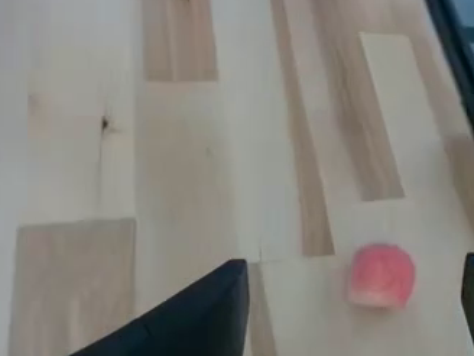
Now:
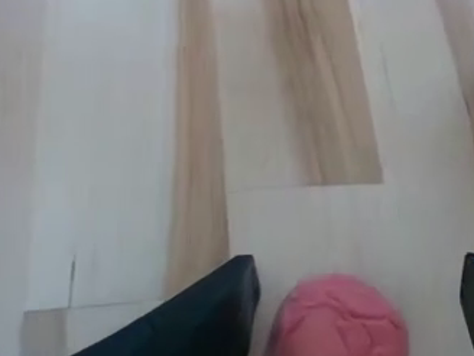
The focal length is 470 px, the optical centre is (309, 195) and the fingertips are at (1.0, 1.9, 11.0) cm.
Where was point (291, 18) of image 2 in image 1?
[347, 111]
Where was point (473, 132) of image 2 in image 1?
[451, 167]
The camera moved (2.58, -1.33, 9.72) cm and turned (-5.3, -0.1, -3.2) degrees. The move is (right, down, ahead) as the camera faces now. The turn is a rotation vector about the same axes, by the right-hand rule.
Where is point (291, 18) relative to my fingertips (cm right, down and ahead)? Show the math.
Same point in image 1: (347, 111)
Lens distortion: small
Without the rotation = (347, 111) rotated by (5.3, 0.1, 3.2) degrees = (355, 68)
Disparity in x = 355 − 291 = 64 px
Pixels from centre = 355 − 309 = 46 px
Depth = (focal length × move right − pixels from centre × move ahead) / disparity = (470 × 2.58 − 46 × 9.72) / 64 = (1212.6 − 447.12) / 64 = 765.48 / 64 = 12.0 cm
Right of the camera = (x − centre x) × depth / focal length = (291 − 309) × 12.0 / 470 = -0.5 cm
Down from the camera = (y − centre y) × depth / focal length = (18 − 195) × 12.0 / 470 = -4.5 cm
Offset = (right, down, depth) − fingertips = (-0.5, -4.5, 12.0) − (1.0, 1.9, 11.0) = (-1.5, -6.4, 1.0) cm
Between the fingers? no
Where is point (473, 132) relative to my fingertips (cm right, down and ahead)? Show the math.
Same point in image 1: (451, 167)
Lens distortion: small
Without the rotation = (451, 167) rotated by (5.3, 0.1, 3.2) degrees = (456, 131)
Disparity in x = 456 − 473 = -17 px
Pixels from centre = 456 − 309 = 147 px
Depth = (focal length × move right − pixels from centre × move ahead) / disparity = (470 × 2.58 − 147 × 9.72) / (-17) = (1212.6 − 1428.84) / (-17) = -216.24 / (-17) = 12.7 cm
Right of the camera = (x − centre x) × depth / focal length = (473 − 309) × 12.7 / 470 = 4.4 cm
Down from the camera = (y − centre y) × depth / focal length = (132 − 195) × 12.7 / 470 = -1.7 cm
Offset = (right, down, depth) − fingertips = (4.4, -1.7, 12.7) − (1.0, 1.9, 11.0) = (3.4, -3.6, 1.7) cm
Between the fingers? no
